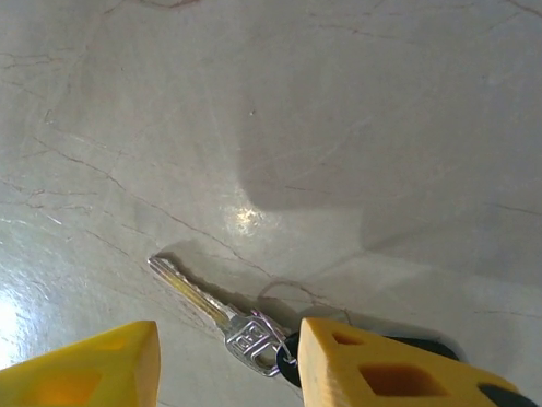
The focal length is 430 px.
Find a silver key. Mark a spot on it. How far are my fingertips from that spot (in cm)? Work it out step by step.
Where the fingertips would meet: at (227, 344), depth ≈ 9.3 cm
Silver key: at (254, 338), depth ≈ 13.3 cm
Ahead = object depth - fingertip depth = 13.3 - 9.3 = 4.0 cm
Right of the fingertips ≈ 0.9 cm
Down from the fingertips ≈ 1.4 cm
Total distance = √(ahead² + right² + down²) = √(4.0² + 0.9² + 1.4²) = 4.3 cm
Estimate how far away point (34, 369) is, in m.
0.071
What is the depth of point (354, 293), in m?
0.115
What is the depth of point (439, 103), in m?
0.089
